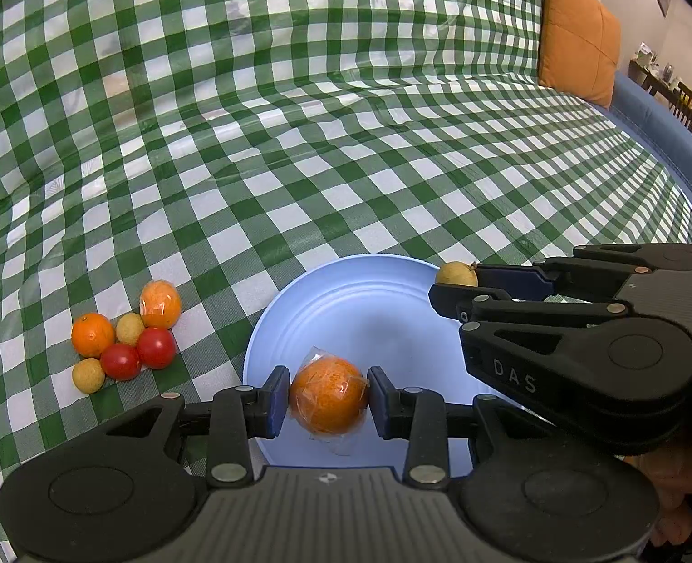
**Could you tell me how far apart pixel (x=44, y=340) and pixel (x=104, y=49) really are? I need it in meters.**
0.354

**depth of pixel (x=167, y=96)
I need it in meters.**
0.367

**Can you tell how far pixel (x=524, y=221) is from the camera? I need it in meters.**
0.365

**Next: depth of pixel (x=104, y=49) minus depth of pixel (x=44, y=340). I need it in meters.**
0.057

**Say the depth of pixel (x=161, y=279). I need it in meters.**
0.263

